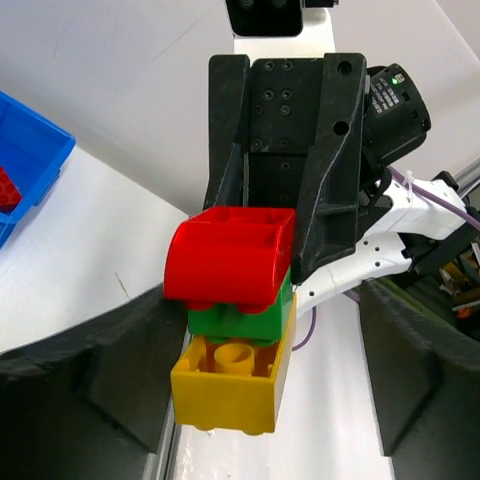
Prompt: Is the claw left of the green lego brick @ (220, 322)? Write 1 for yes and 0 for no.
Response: 0

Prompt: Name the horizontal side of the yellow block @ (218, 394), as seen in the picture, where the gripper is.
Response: right

